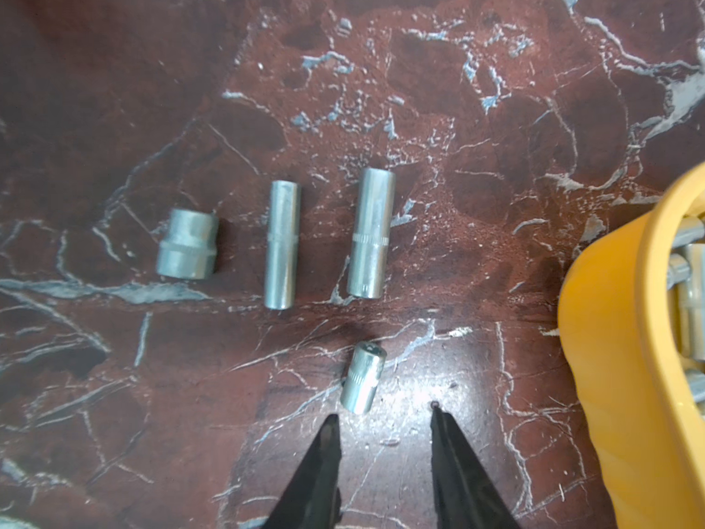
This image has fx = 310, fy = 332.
1. To remove the short wide socket at pixel (187, 251) from the shot by discarding one half, right or left, which half goes?
left
2. Which side of the short wide socket at pixel (187, 251) needs a block so the thicker long socket at pixel (370, 233) can't slide sideways into it, right or left, from the camera's view?
right
3. Would pushing the slim long socket at pixel (281, 245) toward the gripper mean moving it leftward in the camera's view?
no
